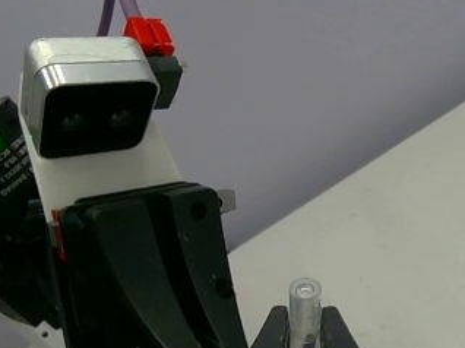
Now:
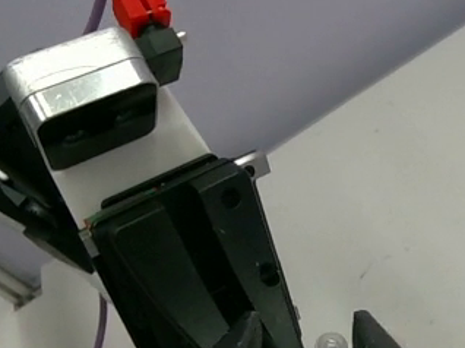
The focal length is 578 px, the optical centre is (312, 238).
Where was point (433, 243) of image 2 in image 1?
[410, 319]
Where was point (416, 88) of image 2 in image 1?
[392, 175]
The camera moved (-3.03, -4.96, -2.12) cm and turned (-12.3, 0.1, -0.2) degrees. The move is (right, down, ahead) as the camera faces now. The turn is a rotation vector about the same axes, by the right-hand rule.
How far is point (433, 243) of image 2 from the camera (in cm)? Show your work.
Same point in image 1: (410, 319)
Lens distortion: small
Without the rotation = (410, 319) rotated by (12.3, -0.1, 0.2) degrees = (408, 195)
Shift in y = 195 − 243 = -48 px
Pixels from centre = 195 − 238 = -43 px
Depth = (focal length × move down − pixels from centre × move ahead) / shift = (578 × (-4.96) − (-43) × (-2.12)) / (-48) = (-2866.88 − 91.16) / (-48) = -2958.04 / (-48) = 61.6 cm
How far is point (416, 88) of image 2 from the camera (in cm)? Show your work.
Same point in image 1: (392, 175)
Lens distortion: small
Without the rotation = (392, 175) rotated by (12.3, -0.1, 0.2) degrees = (395, 45)
Shift in y = 45 − 88 = -43 px
Pixels from centre = 45 − 238 = -193 px
Depth = (focal length × move down − pixels from centre × move ahead) / shift = (578 × (-4.96) − (-193) × (-2.12)) / (-43) = (-2866.88 − 409.16) / (-43) = -3276.04 / (-43) = 76.2 cm
